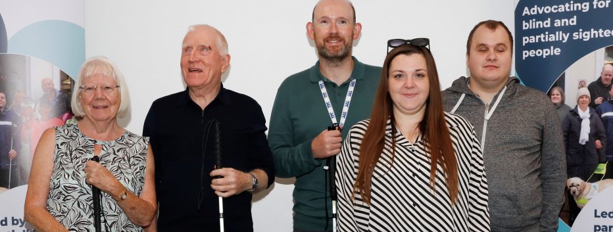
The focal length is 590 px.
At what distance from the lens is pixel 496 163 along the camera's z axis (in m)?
2.63

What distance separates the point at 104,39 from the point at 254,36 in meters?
1.05

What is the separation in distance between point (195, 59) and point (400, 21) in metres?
1.96

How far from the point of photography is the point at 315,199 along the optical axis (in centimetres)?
292

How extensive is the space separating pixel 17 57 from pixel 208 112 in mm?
1441

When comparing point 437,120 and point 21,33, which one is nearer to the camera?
point 437,120

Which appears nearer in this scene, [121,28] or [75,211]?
[75,211]

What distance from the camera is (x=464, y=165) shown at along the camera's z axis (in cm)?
211

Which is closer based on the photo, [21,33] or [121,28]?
[21,33]

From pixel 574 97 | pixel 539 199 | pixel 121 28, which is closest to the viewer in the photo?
pixel 539 199

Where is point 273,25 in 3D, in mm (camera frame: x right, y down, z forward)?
(-233, -652, 4265)

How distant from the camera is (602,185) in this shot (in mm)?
3367

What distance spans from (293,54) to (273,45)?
0.51 ft

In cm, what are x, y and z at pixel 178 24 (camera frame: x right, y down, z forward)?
(-91, -65, 425)

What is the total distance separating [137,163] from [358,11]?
225 centimetres

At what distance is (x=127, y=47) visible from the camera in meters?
4.24

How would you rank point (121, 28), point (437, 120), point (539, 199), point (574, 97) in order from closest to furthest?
point (437, 120) → point (539, 199) → point (574, 97) → point (121, 28)

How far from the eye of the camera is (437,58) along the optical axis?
14.3 feet

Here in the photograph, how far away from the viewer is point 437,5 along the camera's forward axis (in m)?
4.31

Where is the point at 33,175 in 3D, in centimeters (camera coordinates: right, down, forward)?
(-112, 25, 247)

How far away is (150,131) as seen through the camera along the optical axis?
9.28ft

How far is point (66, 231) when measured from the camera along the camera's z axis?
2.42 m

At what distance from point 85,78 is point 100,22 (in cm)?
181
